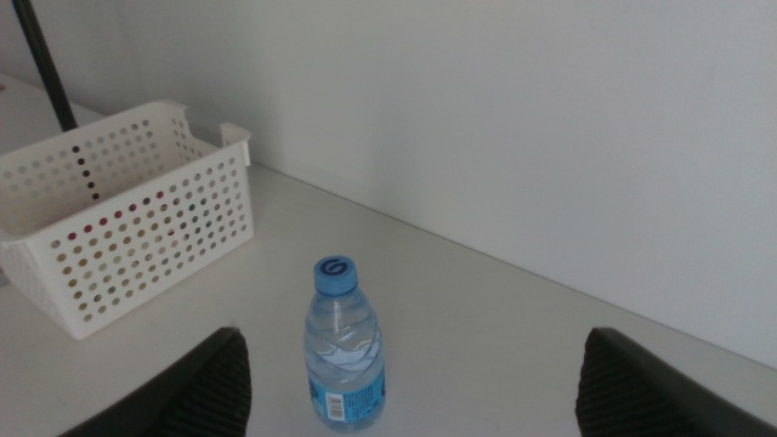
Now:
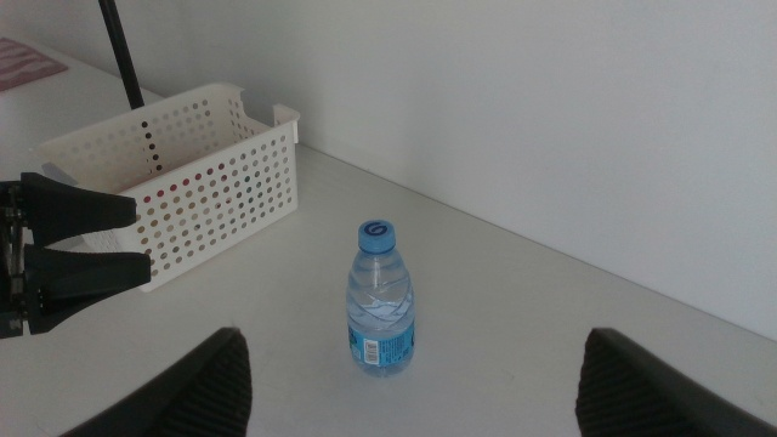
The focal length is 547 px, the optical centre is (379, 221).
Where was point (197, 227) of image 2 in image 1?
[135, 263]
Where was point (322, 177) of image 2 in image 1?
[281, 200]
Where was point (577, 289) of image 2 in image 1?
[562, 317]
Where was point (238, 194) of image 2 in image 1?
[182, 225]
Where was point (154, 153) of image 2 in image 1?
[89, 181]
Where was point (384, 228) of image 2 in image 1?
[343, 266]
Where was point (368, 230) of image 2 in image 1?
[325, 268]
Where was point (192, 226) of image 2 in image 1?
[129, 262]
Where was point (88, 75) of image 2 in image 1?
[25, 96]
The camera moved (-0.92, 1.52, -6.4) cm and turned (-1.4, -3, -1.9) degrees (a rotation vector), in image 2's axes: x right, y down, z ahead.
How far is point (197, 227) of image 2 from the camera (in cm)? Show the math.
Match in image 1: (135, 263)
Lens distortion: small
With the camera's turn undone = (135, 263) rotated by (1.4, 3, 1.9) degrees = (168, 241)
Parallax in x = 168 − 197 = -29 px
Pixels from centre = 168 − 379 = -211 px
Depth = (focal length × move right − pixels from centre × move ahead) / parallax = (547 × (-0.92) − (-211) × (-6.4)) / (-29) = (-503.24 − 1350.4) / (-29) = -1853.64 / (-29) = 63.9 cm
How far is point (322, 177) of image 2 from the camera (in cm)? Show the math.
Match in image 1: (281, 200)
Lens distortion: small
With the camera's turn undone = (281, 200) rotated by (1.4, 3, 1.9) degrees = (311, 184)
Parallax in x = 311 − 322 = -11 px
Pixels from centre = 311 − 379 = -68 px
Depth = (focal length × move right − pixels from centre × move ahead) / parallax = (547 × (-0.92) − (-68) × (-6.4)) / (-11) = (-503.24 − 435.2) / (-11) = -938.44 / (-11) = 85.3 cm
